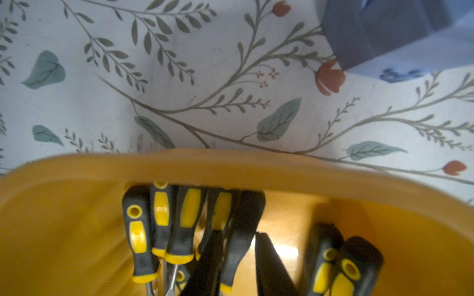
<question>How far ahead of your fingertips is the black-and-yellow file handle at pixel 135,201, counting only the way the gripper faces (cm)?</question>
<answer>Approximately 1 cm.</answer>
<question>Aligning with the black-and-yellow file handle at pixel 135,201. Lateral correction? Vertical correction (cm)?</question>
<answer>6 cm to the left and 2 cm up.</answer>
